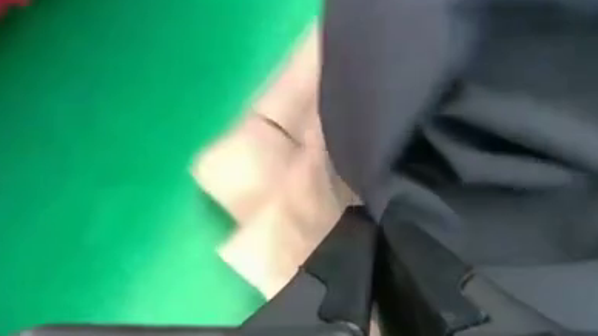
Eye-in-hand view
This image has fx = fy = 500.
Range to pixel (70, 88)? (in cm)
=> ~23.0 cm
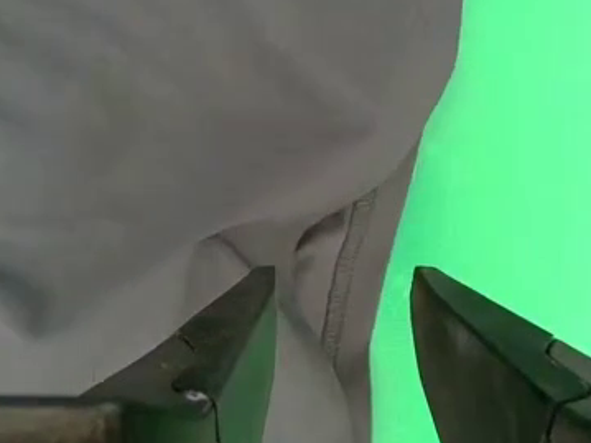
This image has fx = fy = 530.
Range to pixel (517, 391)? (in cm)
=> ~6.5 cm
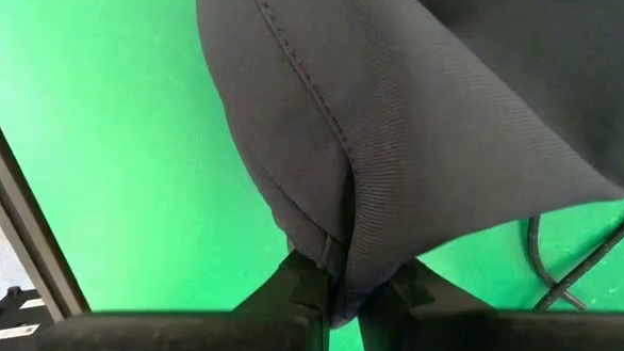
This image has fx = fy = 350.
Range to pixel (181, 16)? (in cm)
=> ~15.5 cm
